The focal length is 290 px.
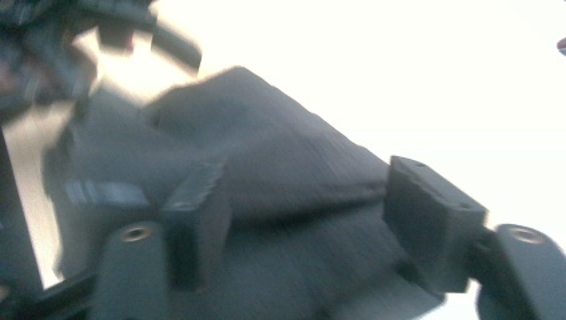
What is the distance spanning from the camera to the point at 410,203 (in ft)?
0.284

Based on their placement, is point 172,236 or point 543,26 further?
point 543,26

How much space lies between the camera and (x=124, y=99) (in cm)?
25.5

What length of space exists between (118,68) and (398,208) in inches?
16.94

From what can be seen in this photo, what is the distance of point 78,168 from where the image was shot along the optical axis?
20.3 cm

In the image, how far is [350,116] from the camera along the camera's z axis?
0.938 feet

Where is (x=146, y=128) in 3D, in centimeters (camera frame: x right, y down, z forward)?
(-11.4, -2.6, 24.2)

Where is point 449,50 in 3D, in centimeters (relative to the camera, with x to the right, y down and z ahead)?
(18.8, -12.4, 32.5)

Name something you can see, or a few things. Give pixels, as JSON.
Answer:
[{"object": "garment", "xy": [267, 160]}]

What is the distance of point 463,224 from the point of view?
0.071m

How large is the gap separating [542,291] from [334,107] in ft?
0.842

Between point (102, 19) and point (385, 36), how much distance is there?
30.2 centimetres

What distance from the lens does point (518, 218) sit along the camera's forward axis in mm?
207

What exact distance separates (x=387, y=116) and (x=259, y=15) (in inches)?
10.60

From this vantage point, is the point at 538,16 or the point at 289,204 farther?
the point at 538,16

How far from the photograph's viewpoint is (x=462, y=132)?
0.840ft

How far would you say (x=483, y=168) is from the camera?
0.233 metres

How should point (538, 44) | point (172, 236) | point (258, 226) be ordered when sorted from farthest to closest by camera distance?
point (538, 44)
point (258, 226)
point (172, 236)
